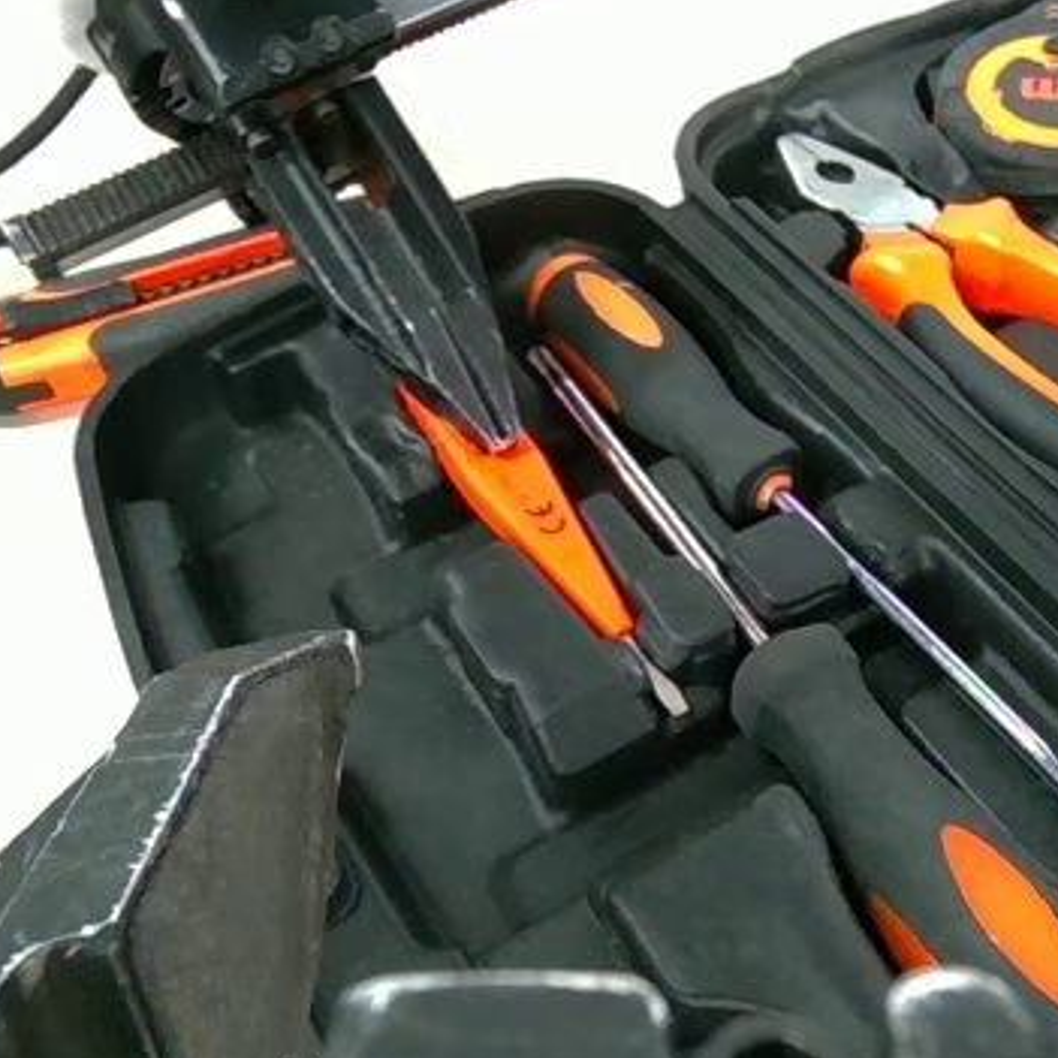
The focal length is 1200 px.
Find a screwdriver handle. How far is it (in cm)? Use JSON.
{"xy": [950, 896], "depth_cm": 17.6}
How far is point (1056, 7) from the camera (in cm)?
30.6
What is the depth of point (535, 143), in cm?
33.7
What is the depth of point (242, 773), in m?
0.074
